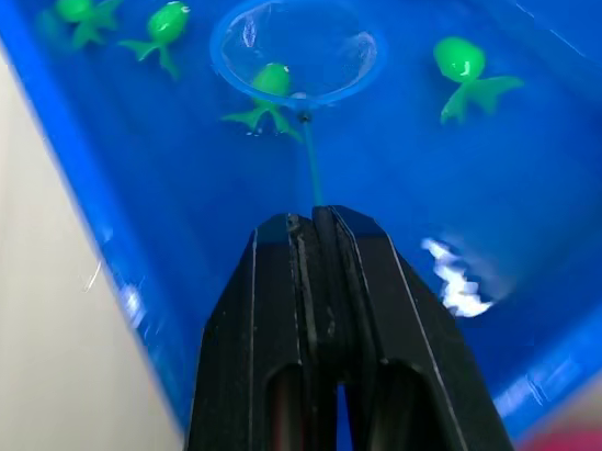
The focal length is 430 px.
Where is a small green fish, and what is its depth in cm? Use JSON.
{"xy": [75, 7], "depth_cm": 21.2}
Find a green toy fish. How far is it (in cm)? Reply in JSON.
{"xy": [272, 80], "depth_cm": 17.6}
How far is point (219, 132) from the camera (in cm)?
18.0
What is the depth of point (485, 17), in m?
0.194
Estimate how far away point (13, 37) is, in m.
0.135
